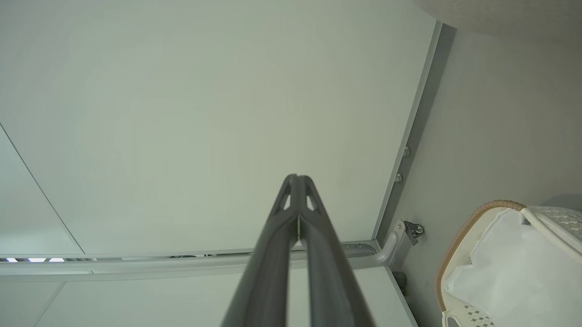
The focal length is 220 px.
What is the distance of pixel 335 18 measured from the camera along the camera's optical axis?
0.523m

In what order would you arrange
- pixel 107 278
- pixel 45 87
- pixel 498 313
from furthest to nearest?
pixel 107 278, pixel 45 87, pixel 498 313

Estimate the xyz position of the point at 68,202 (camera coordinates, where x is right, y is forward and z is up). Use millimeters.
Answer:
(-713, 684, -128)

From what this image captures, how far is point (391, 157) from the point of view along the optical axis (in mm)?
736

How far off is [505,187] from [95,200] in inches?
43.67

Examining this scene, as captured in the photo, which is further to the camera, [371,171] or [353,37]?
[371,171]

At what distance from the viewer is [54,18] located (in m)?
0.452

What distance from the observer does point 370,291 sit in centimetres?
72.8

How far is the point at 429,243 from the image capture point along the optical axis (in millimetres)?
697

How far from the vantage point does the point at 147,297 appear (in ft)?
2.228

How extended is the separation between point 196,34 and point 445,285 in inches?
30.65

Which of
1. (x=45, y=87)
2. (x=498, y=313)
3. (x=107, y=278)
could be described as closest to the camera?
(x=498, y=313)

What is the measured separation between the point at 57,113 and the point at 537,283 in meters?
1.092

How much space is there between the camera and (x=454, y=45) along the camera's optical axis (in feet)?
1.899

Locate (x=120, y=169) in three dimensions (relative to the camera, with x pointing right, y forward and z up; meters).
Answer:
(-0.509, 0.652, -0.019)

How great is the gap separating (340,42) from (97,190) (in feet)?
2.734

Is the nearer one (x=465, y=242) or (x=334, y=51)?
(x=465, y=242)

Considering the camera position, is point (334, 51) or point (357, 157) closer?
point (334, 51)

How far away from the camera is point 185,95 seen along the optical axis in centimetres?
57.6

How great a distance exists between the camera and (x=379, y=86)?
2.013 ft

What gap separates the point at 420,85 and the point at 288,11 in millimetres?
407

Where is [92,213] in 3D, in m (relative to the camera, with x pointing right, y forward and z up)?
(-0.661, 0.720, -0.170)

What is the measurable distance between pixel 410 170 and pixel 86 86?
98.9cm
